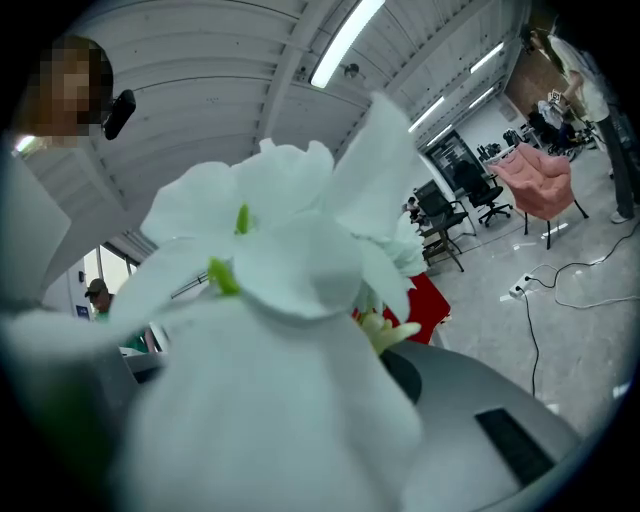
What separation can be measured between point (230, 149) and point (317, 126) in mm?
1438

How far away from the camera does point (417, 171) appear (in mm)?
4332

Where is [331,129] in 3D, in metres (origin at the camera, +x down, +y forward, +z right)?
(-2.261, 2.304, 0.204)

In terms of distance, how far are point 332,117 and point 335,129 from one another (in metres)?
0.346

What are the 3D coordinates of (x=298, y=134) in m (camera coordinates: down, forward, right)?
(-1.914, 2.056, -0.351)

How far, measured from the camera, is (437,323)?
0.512 m

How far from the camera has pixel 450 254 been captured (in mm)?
1470

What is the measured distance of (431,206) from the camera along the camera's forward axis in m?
2.252

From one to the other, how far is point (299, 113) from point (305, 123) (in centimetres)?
24.1

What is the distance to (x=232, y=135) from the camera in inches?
56.68

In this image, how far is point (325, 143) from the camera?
2614 mm

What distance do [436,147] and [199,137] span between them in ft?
24.679

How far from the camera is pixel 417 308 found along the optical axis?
1.906 ft

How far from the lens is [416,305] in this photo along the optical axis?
586mm

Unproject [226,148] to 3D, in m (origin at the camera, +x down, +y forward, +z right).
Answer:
(-1.372, 1.555, -1.226)

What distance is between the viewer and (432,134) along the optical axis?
3.613 m
